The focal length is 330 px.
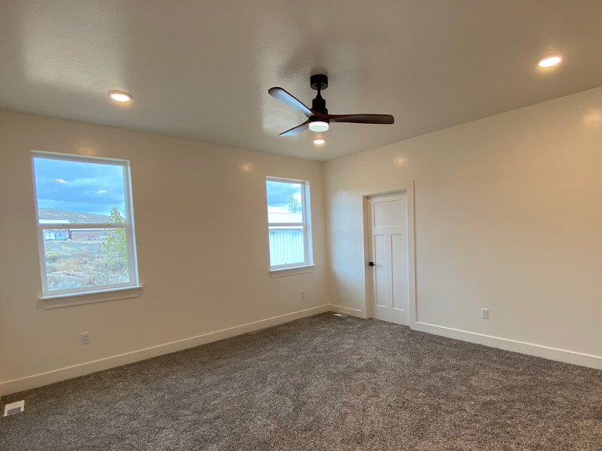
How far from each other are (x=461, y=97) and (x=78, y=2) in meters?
2.86

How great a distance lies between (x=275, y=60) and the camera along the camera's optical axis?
2420 mm

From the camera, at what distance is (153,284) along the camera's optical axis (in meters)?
3.91

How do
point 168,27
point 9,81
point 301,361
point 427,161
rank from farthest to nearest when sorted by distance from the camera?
point 427,161
point 301,361
point 9,81
point 168,27

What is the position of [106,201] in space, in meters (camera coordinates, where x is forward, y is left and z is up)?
(3.77, 2.07, 0.23)

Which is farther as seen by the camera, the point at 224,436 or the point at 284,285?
the point at 284,285

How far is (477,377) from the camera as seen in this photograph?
2.76 meters

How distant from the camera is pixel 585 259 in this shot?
2.87 metres

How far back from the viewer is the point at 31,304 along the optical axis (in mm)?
3262

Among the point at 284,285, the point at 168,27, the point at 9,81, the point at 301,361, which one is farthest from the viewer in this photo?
the point at 284,285

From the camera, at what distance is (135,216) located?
12.6 ft

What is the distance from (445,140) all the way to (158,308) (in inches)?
155

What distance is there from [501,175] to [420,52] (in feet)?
6.12

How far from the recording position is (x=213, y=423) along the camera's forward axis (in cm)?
235

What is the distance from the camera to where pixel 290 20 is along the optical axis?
2.02 metres

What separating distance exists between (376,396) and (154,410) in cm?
178

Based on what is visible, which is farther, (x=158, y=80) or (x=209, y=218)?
(x=209, y=218)

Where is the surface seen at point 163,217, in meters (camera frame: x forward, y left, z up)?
(4.03, 1.58, 0.07)

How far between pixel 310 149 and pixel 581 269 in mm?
3426

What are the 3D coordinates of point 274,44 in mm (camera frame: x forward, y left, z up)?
(2244, 156, 1143)

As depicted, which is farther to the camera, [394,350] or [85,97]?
[394,350]

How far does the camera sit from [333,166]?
17.9ft

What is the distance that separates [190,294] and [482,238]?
353cm
